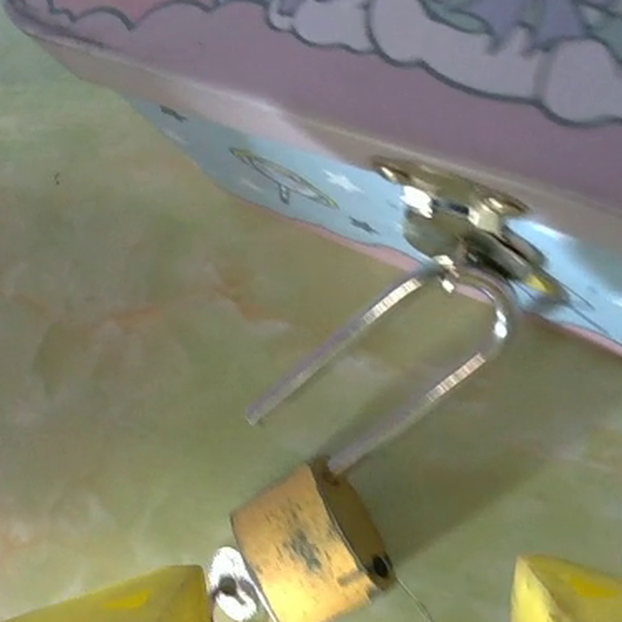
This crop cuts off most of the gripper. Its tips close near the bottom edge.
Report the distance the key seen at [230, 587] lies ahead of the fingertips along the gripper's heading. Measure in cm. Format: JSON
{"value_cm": 4.2}
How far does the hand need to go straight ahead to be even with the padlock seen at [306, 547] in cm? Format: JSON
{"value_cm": 3.1}
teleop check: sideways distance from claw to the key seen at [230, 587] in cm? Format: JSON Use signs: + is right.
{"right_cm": -2.9}
